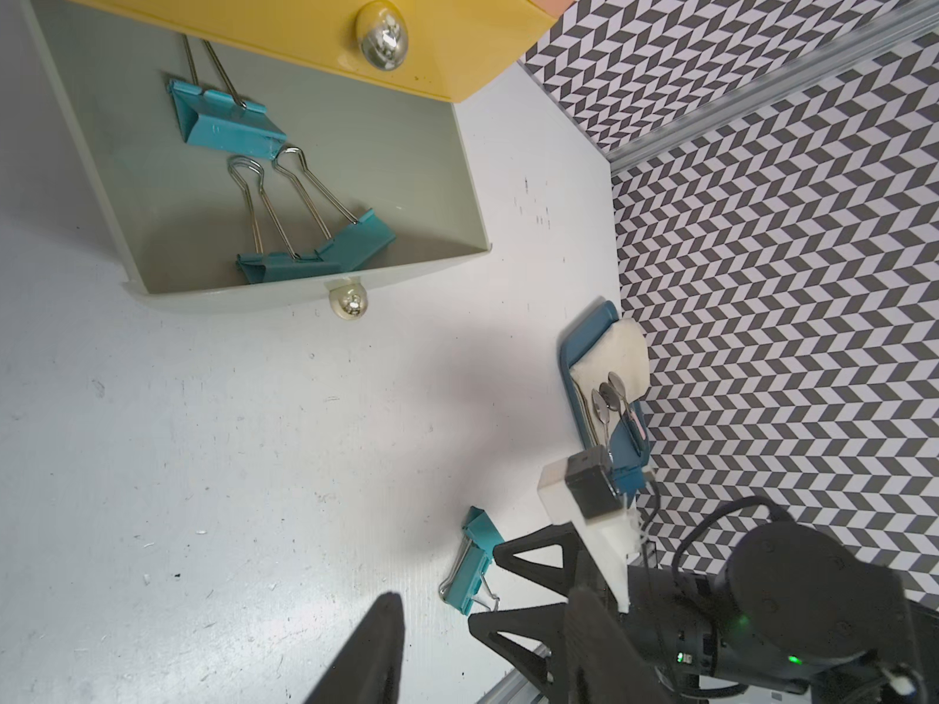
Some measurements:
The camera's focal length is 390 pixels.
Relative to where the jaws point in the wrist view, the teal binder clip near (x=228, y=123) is 0.108 metres up.
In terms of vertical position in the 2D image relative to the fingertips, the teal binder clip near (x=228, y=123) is further up.
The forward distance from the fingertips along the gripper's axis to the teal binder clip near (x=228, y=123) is 0.202 metres.
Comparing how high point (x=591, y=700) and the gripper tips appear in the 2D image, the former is lower.
